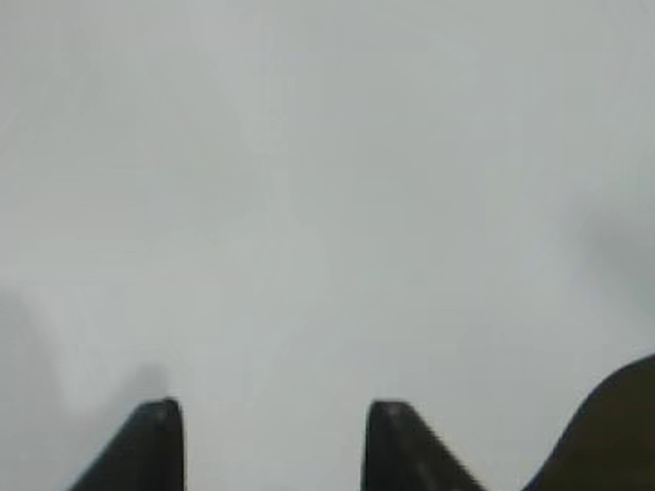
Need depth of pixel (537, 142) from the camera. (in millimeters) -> 294 millimeters
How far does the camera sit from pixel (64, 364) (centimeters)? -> 25.8 centimeters
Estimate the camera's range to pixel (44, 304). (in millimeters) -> 264 millimeters
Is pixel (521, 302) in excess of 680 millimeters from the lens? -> no
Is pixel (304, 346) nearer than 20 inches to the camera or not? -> yes
